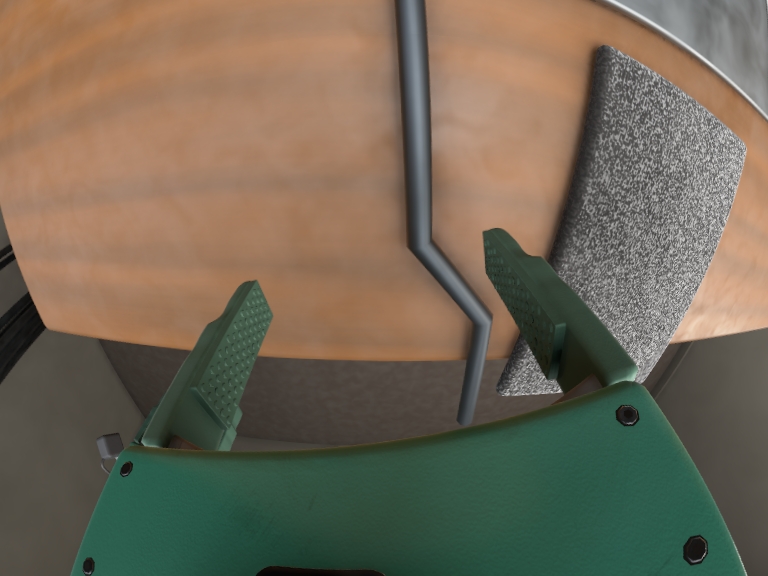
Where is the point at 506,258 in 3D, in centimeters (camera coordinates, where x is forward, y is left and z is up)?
(11.1, -4.4, 1.1)

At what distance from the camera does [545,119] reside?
0.511ft

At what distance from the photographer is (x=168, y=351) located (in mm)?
1218

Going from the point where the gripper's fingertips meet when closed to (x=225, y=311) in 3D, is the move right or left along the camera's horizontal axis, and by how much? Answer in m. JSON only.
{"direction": "left", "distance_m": 0.060}

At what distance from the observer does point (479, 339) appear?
0.721 ft

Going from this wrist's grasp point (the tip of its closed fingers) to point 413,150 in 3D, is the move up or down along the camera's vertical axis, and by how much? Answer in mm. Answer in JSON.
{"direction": "up", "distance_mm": 64}

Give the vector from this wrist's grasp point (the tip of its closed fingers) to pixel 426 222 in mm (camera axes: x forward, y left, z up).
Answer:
(28, -29, 30)

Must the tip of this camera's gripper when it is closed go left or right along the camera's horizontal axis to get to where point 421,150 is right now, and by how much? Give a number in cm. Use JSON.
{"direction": "right", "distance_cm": 2.5}

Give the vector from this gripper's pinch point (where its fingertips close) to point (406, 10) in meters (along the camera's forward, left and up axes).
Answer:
(-0.031, -0.017, 0.127)

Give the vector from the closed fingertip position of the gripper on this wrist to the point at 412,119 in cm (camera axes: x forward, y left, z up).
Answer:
(-0.1, -2.0, 7.8)

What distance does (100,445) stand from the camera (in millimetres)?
207

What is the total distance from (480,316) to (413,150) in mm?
115

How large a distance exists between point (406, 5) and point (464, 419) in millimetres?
305

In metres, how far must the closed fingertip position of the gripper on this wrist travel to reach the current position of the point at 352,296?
0.07

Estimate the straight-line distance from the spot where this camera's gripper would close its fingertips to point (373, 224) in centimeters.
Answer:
5.4

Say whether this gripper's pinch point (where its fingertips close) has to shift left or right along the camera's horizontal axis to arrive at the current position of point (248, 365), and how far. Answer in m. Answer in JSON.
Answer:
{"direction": "left", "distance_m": 0.049}

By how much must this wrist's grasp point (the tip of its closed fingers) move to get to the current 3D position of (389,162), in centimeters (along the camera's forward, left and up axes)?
(2.4, -0.9, 6.4)

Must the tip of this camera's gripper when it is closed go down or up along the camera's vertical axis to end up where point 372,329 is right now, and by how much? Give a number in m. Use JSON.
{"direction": "down", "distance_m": 0.035}

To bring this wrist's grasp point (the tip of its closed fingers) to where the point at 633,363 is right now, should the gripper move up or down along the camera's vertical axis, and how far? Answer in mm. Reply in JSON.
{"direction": "down", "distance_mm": 23}
